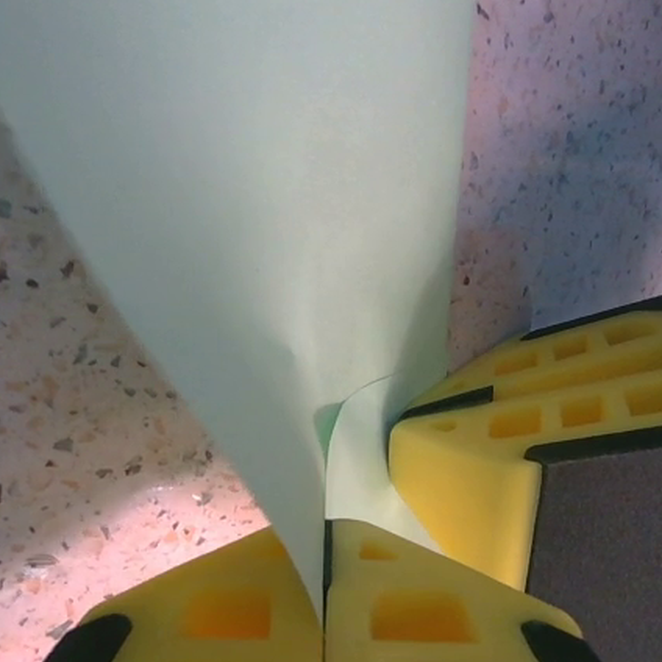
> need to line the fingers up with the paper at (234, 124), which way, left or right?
Easy: left.
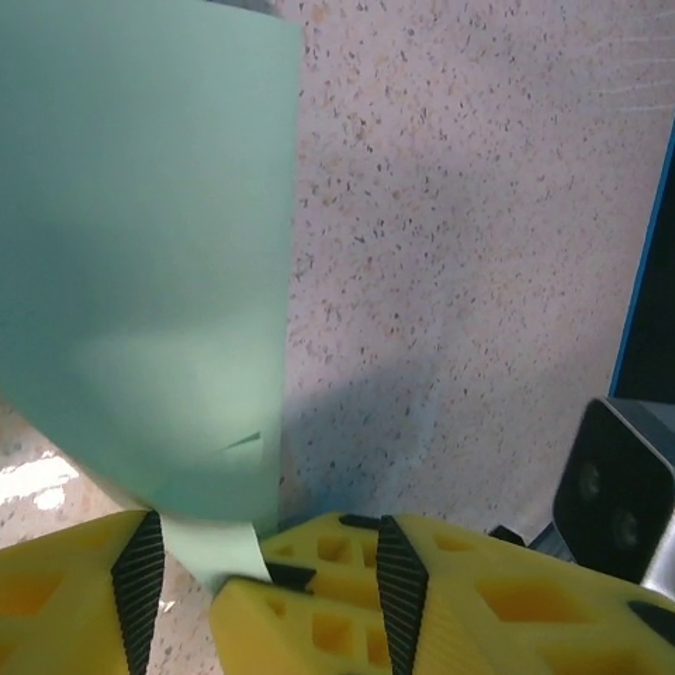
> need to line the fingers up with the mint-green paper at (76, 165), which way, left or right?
Easy: left.
